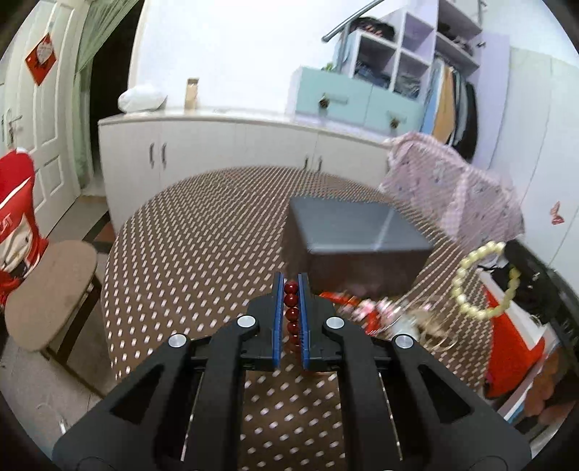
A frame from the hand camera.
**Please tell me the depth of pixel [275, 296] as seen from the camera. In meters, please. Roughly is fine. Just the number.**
0.09

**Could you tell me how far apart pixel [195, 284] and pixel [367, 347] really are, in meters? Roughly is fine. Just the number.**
0.18

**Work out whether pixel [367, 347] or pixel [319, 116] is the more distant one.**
pixel [319, 116]

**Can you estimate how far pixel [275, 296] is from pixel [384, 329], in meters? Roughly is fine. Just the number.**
0.14

